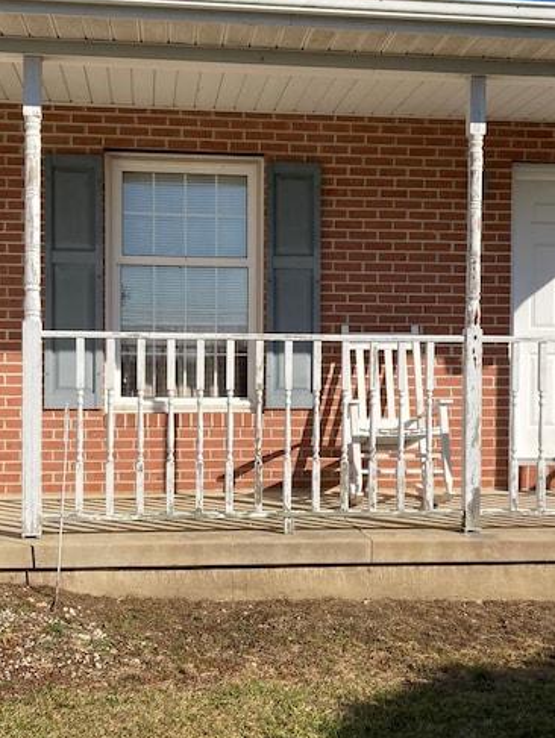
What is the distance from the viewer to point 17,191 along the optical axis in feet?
20.8

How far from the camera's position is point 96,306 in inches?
248

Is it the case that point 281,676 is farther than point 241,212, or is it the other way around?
point 241,212

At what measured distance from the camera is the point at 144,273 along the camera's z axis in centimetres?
647

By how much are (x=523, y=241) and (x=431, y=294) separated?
30.1 inches

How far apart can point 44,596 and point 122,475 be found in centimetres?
178

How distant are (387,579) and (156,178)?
3084 millimetres

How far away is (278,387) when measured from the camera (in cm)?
647

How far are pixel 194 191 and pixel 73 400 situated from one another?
1586mm

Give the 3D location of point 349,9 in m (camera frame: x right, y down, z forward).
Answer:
(0.34, -1.69, 4.63)

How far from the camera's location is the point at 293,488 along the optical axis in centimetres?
657

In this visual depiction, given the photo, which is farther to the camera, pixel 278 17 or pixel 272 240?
pixel 272 240

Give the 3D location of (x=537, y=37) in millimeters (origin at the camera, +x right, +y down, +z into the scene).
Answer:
(1266, -1615, 4784)

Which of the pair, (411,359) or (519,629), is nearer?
(519,629)

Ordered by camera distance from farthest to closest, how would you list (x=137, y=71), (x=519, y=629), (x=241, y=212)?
(x=241, y=212) → (x=137, y=71) → (x=519, y=629)

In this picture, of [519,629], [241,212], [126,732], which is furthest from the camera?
[241,212]

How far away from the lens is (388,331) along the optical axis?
21.7ft

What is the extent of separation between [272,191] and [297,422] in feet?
5.04

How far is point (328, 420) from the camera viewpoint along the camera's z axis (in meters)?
6.58

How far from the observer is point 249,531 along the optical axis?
5148mm

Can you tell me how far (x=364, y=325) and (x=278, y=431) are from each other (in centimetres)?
92

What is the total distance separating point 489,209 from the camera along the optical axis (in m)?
6.65

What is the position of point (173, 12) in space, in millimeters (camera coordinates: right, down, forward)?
(-481, -1651, 4577)
